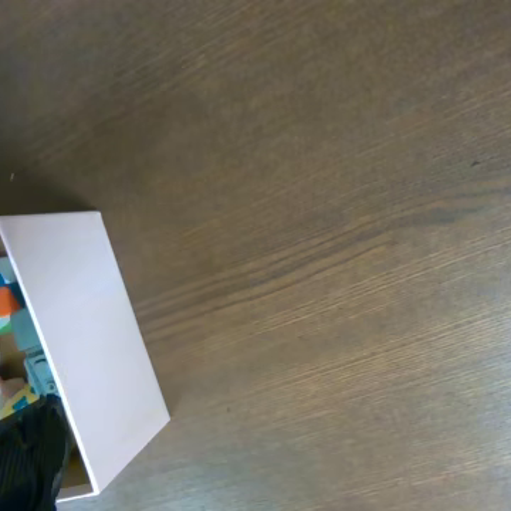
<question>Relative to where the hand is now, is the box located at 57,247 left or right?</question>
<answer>left</answer>
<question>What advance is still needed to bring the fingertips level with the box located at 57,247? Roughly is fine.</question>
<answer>9 in</answer>
